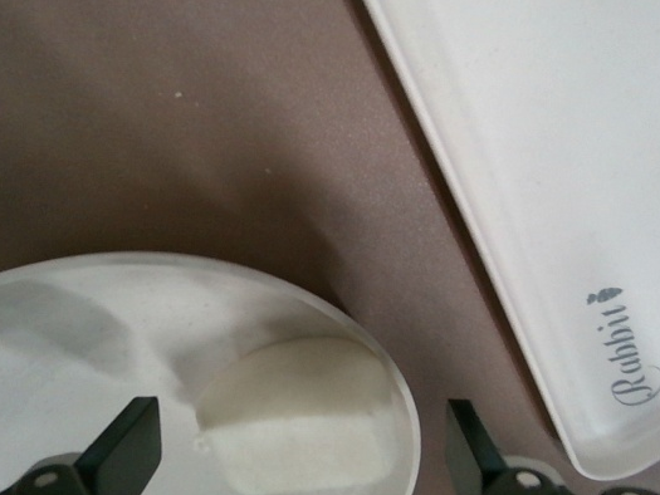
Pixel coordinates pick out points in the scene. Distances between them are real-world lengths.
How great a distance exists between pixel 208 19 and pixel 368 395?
0.121 m

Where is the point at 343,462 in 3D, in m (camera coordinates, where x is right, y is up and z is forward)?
(0.005, -0.072, 0.162)

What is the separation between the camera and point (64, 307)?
0.484 ft

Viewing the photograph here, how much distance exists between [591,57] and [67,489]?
18.6 centimetres

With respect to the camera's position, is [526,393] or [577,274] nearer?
[577,274]

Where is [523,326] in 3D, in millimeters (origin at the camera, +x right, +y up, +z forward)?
(78, -32, 196)

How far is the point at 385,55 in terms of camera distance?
5.74 inches

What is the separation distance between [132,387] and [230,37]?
12.0 centimetres

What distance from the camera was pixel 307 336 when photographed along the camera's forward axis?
6.64 inches

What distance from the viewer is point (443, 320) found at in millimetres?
193

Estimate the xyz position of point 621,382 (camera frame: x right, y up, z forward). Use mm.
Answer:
(134, -62, 222)

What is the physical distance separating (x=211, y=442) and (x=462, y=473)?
0.274ft

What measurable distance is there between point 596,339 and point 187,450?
0.174 m

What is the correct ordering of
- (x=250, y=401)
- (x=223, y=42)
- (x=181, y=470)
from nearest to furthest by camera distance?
(x=223, y=42), (x=250, y=401), (x=181, y=470)

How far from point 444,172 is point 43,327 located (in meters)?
0.137

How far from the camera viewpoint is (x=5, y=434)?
0.165 m

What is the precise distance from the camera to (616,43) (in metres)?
0.154

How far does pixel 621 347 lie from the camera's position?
21.3 centimetres

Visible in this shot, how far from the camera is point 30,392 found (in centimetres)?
16.1

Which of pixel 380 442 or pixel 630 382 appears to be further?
pixel 630 382

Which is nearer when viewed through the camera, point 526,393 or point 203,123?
point 203,123

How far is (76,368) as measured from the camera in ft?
0.530

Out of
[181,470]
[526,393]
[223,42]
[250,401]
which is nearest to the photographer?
[223,42]
